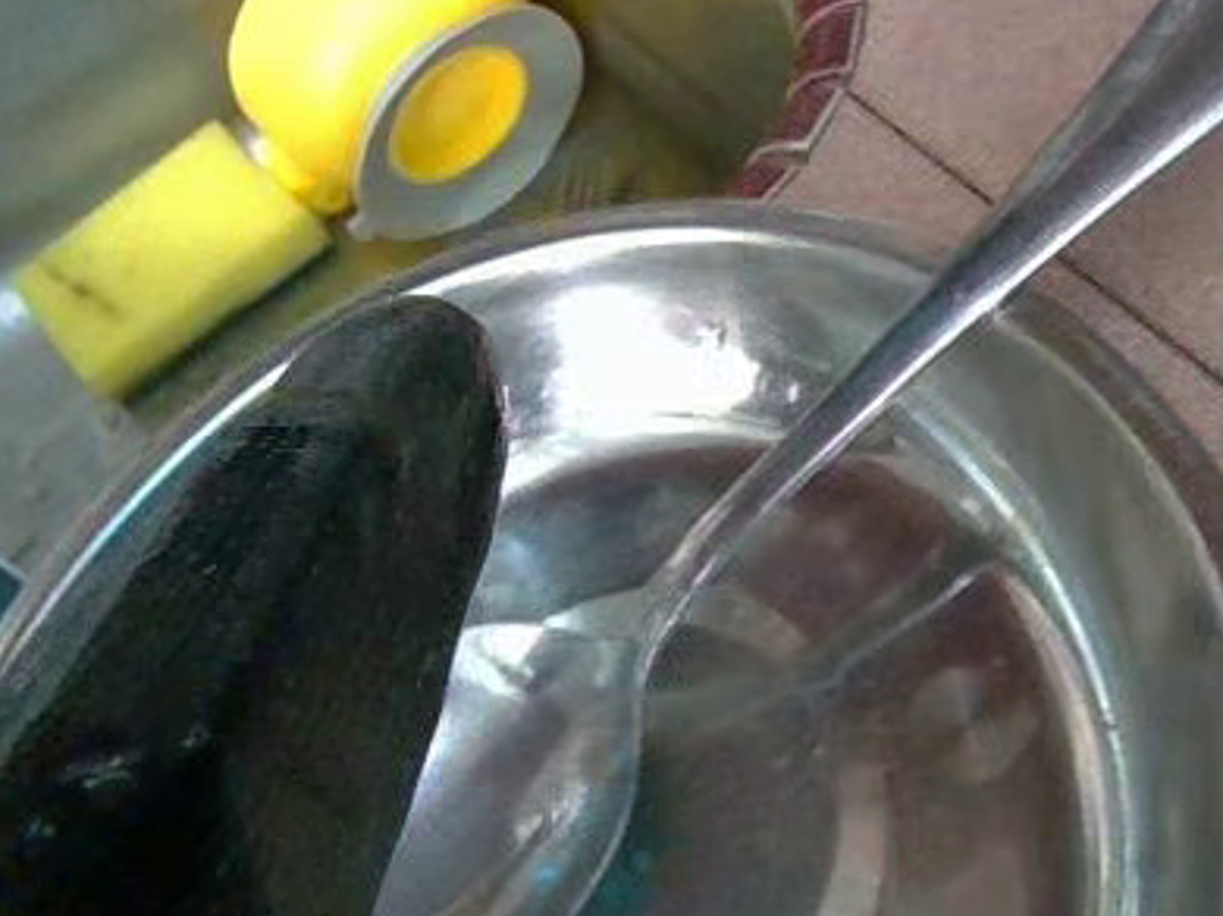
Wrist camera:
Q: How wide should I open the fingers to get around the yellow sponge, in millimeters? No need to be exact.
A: 86 millimetres
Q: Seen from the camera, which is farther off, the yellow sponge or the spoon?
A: the yellow sponge
